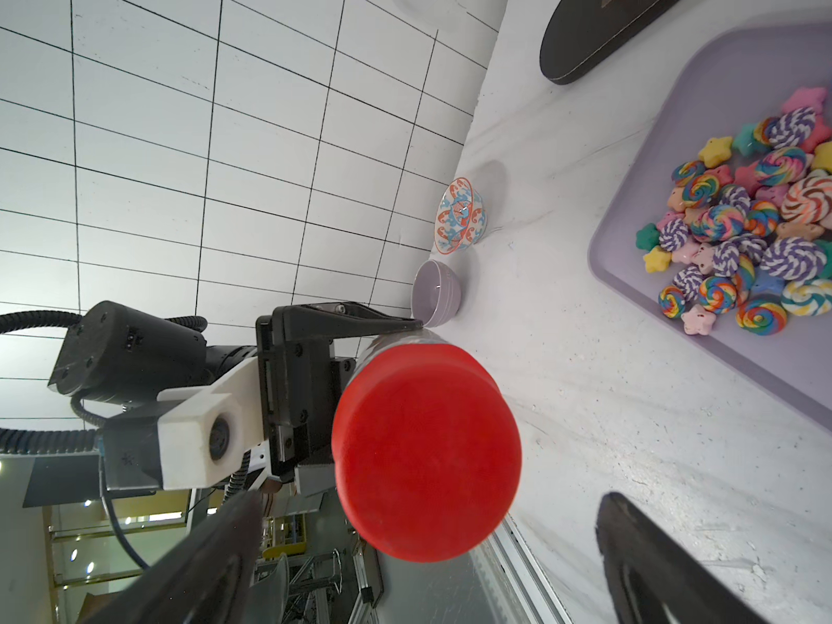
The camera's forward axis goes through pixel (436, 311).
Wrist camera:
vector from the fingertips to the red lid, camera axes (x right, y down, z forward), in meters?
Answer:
[-0.001, -0.011, 0.017]
